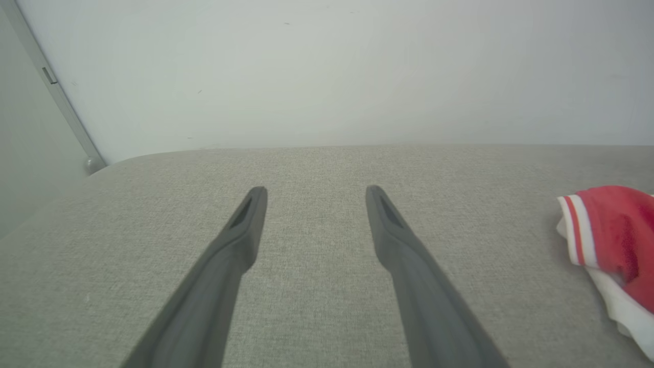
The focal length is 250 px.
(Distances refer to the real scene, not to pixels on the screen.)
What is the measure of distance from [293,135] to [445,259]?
0.45 metres

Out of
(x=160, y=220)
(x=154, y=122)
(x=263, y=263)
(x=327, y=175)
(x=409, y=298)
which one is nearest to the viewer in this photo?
(x=409, y=298)

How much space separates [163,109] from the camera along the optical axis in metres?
0.56

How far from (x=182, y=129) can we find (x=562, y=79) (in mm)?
829

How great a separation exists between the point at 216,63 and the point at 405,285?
562mm

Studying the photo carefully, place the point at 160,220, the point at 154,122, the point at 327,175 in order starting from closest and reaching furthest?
the point at 160,220, the point at 327,175, the point at 154,122

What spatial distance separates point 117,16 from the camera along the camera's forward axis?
461mm

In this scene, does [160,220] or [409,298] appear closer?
[409,298]

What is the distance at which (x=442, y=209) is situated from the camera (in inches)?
9.27

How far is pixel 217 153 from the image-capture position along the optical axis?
0.38 meters

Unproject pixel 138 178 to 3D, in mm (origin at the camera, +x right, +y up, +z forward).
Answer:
(-248, -2, 326)

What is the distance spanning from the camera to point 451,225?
0.22 m

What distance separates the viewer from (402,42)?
18.09 inches

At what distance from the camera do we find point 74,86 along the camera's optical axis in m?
0.55

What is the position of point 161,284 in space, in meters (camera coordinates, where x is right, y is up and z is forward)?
(-0.122, -0.081, 0.183)

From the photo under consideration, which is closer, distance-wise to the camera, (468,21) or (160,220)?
(160,220)

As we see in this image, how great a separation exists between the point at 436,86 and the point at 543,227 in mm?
368

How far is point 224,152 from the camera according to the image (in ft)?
1.25

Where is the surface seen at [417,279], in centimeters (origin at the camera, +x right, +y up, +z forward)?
(2.4, -2.7, 6.4)

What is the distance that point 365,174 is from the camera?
0.977 ft

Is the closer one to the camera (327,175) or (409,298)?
(409,298)

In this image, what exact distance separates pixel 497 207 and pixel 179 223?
1.004 feet

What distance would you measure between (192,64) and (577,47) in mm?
753
